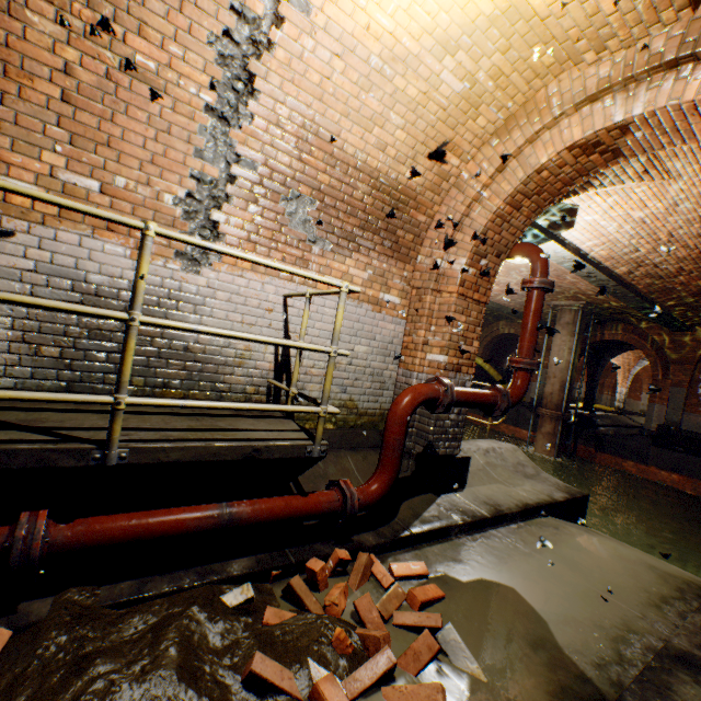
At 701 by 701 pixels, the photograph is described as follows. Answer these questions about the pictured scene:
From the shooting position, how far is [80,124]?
107 inches

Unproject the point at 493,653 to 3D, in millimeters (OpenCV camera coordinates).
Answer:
(906, 1921, 2223)

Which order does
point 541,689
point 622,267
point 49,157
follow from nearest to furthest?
point 541,689 → point 49,157 → point 622,267

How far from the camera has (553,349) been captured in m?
13.8

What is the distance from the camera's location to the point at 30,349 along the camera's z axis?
9.05 ft

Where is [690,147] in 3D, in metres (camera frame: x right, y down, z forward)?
(4.28, -2.55, 4.41)

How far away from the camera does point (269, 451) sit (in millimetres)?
2488

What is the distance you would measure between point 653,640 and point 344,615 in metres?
2.34

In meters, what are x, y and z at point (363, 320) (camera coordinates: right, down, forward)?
(0.16, -0.39, 4.53)

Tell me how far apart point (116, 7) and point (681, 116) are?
14.9ft

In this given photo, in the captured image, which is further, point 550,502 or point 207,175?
point 550,502

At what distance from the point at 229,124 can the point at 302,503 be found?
11.0 ft

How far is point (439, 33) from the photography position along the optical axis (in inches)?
123

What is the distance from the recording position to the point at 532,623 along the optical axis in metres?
2.55

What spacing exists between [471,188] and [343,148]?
1.65 metres

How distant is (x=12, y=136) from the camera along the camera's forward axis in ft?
8.34

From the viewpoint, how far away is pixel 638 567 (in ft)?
12.1

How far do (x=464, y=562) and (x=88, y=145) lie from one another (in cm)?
476

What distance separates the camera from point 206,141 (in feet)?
10.4

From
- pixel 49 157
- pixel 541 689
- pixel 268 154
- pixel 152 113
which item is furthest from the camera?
pixel 268 154

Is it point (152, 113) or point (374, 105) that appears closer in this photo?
point (152, 113)

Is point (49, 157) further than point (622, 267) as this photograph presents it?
No

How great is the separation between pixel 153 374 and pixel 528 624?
3.65 metres
